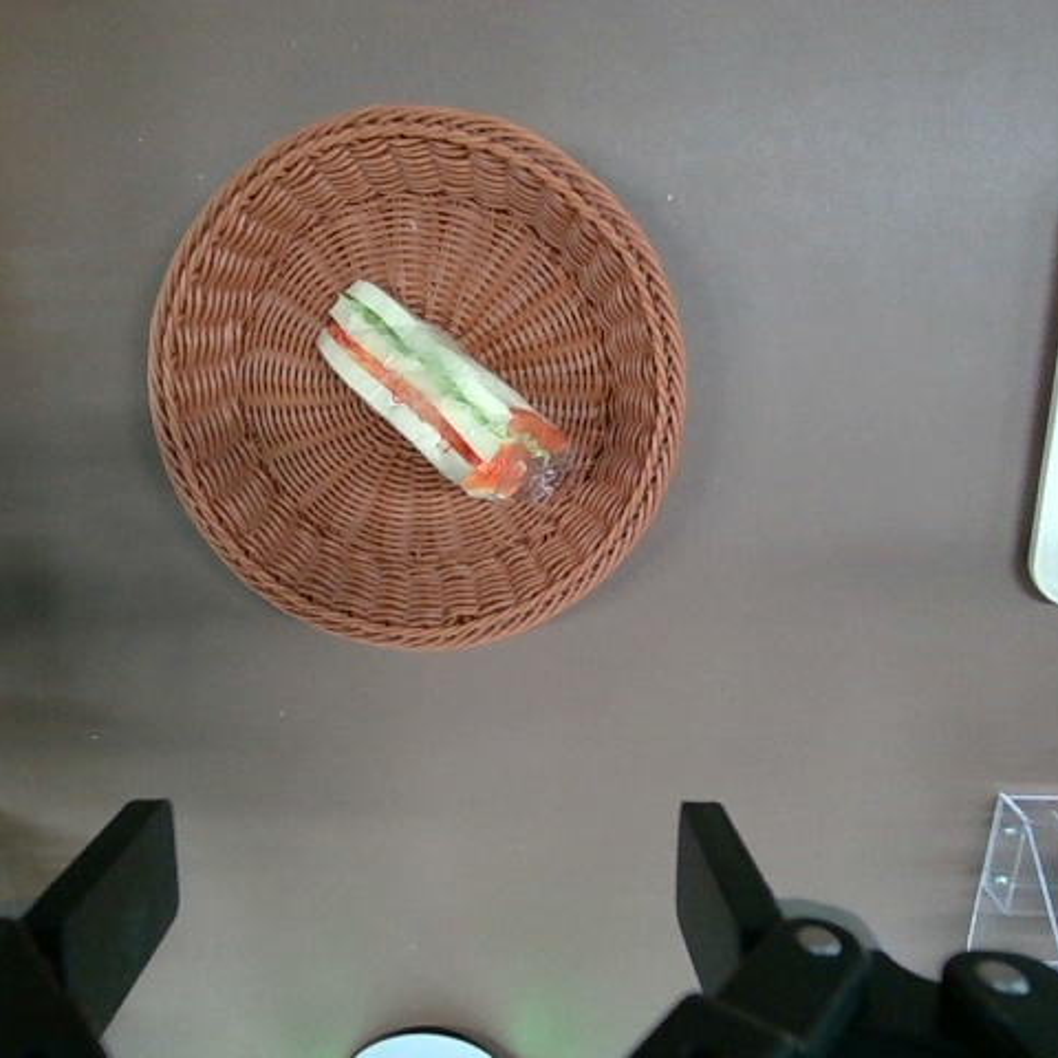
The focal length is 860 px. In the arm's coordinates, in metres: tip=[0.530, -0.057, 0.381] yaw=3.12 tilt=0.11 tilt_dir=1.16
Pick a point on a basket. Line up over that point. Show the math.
Basket: at (450, 208)
Spot straight below the gripper: (498, 464)
Error right in the image: about -0.024 m
Error up in the image: about 0.148 m
Image right, in the arm's axes = (cos(yaw), sin(yaw)) = (cos(3.12), sin(3.12)) = (-1.000, 0.022)
Image up, in the arm's axes = (-sin(yaw), cos(yaw)) = (-0.022, -1.000)
Move = error right * image right + error up * image up = -0.024 * (-1.000, 0.022) + 0.148 * (-0.022, -1.000) = (0.021, -0.149) m
Goal = tip + move = (0.530, -0.057) + (0.021, -0.149) = (0.551, -0.206) m
Distance to move = sqrt(0.021^2 + (-0.149)^2) = 0.150 m
Lined up before moving (within 0.02 m)? 0.150 >= 0.02, so no
